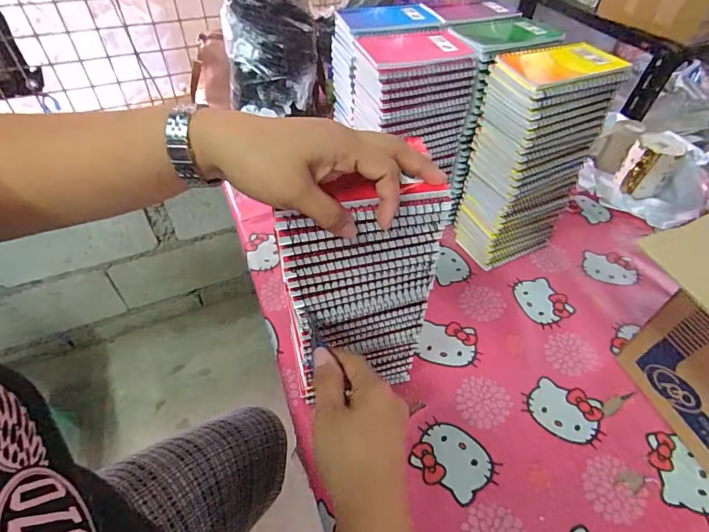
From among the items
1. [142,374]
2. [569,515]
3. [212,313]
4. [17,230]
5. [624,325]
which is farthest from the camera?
[212,313]

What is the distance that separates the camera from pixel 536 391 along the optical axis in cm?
50.3

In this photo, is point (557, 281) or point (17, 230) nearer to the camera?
point (17, 230)

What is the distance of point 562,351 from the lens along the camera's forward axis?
0.55 metres

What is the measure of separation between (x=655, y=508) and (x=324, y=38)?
3.187 ft

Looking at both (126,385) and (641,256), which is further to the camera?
(126,385)

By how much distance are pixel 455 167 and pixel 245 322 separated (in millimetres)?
993

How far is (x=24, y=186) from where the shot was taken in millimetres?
282

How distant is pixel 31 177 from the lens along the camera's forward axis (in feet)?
0.93

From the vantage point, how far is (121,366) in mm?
1265

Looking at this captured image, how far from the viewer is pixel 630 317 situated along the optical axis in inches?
22.80

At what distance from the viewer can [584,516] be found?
1.366 ft

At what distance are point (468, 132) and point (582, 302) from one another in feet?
0.99

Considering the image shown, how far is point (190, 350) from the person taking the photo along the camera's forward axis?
1330 millimetres

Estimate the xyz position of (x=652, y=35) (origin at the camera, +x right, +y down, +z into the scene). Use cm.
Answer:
(64.0, -49.4, 87.6)

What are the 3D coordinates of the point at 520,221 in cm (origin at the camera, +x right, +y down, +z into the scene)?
(24.5, -6.6, 60.2)

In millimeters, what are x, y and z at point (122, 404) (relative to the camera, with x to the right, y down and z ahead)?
(-674, 403, 1185)

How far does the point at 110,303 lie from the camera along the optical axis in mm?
1231

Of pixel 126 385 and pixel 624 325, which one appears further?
pixel 126 385

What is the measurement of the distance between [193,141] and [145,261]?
3.466ft

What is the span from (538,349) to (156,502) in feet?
1.64

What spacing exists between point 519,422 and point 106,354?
4.197 feet

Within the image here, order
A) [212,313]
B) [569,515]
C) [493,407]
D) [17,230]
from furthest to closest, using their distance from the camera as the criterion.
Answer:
[212,313], [493,407], [569,515], [17,230]
